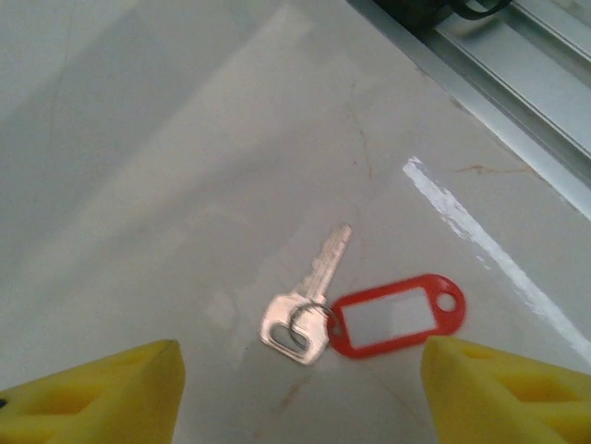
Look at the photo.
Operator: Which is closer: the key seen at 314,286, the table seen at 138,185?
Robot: the key
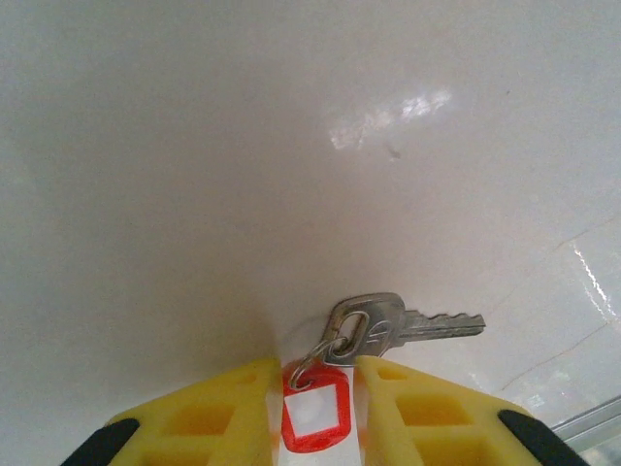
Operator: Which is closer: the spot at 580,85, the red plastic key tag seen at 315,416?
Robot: the spot at 580,85
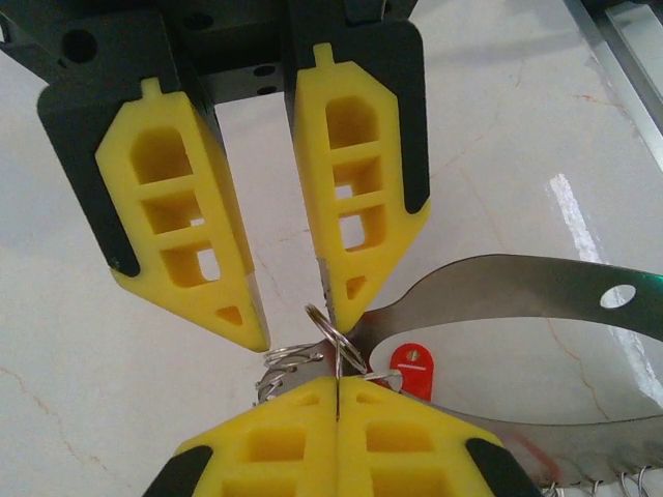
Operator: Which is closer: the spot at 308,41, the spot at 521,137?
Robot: the spot at 308,41
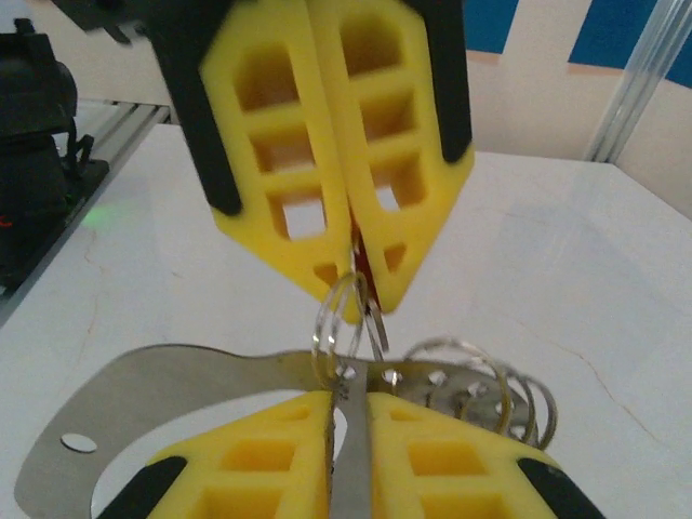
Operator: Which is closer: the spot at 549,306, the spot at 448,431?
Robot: the spot at 448,431
